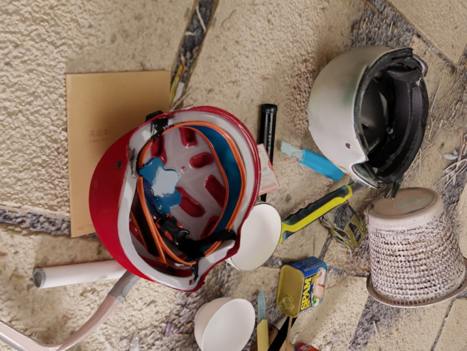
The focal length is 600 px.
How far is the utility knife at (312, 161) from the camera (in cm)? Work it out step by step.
Edges: (280, 144), (343, 175)
Real size parallel to the image plane ≈ 12.7 cm
Size in the image = √((343 - 280)² + (175 - 144)²) = 70 px
Depth = focal length × real size / size in the image = 600 × 12.7 / 70 = 108.9 cm
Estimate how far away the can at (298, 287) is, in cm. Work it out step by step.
Edges: (297, 261), (297, 317)
Real size parallel to the image plane ≈ 10.7 cm
Size in the image = 317 - 261 = 56 px
Depth = focal length × real size / size in the image = 600 × 10.7 / 56 = 114.6 cm
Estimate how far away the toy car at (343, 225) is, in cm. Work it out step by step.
Edges: (330, 209), (361, 243)
Real size parallel to the image plane ≈ 9.1 cm
Size in the image = √((361 - 330)² + (243 - 209)²) = 46 px
Depth = focal length × real size / size in the image = 600 × 9.1 / 46 = 118.7 cm
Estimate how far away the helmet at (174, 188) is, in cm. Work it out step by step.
Edges: (187, 108), (187, 293)
Real size parallel to the image plane ≈ 23.7 cm
Size in the image = 293 - 108 = 185 px
Depth = focal length × real size / size in the image = 600 × 23.7 / 185 = 76.9 cm
